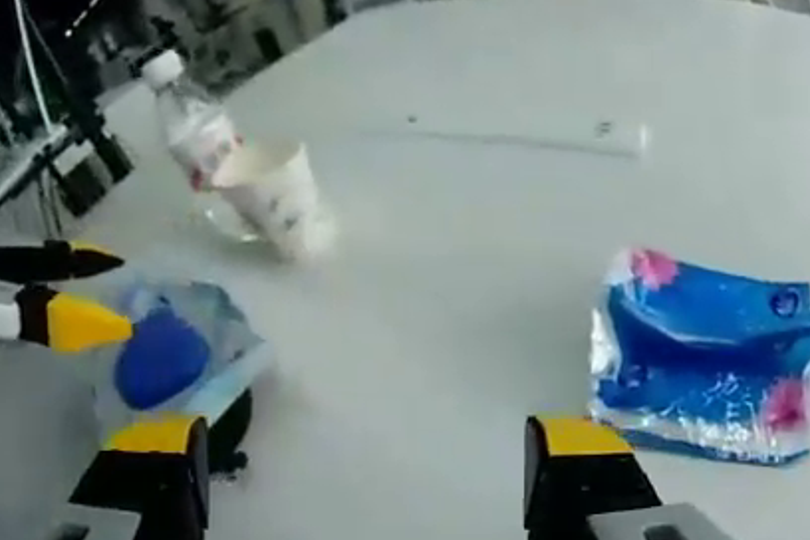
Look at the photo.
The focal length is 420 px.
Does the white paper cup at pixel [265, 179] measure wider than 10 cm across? no
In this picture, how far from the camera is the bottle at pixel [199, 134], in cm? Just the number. 30
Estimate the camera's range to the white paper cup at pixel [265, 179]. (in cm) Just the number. 27
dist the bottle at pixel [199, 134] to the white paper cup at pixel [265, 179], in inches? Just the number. 3
